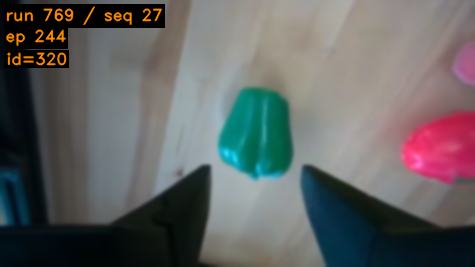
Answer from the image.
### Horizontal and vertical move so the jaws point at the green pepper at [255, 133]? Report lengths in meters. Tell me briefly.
I'd say 0.001 metres to the left and 0.009 metres up.

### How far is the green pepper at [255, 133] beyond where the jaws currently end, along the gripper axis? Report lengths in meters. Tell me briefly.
About 0.033 metres along the axis.

